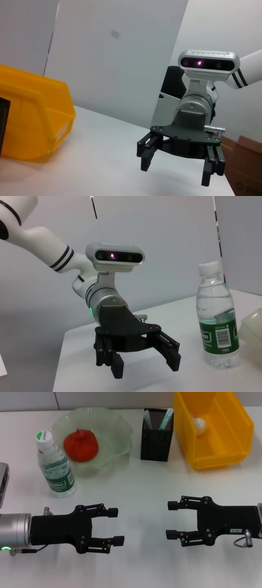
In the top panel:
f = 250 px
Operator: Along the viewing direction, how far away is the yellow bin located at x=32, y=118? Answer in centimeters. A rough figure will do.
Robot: about 38 cm
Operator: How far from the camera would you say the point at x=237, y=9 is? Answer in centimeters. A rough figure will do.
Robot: about 166 cm
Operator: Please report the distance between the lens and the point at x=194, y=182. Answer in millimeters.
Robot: about 509 mm
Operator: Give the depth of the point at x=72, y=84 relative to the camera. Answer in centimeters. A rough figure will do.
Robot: about 87 cm
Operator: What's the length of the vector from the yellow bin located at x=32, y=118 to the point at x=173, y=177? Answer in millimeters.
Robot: about 296 mm
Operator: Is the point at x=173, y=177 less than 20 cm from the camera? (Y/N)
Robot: N
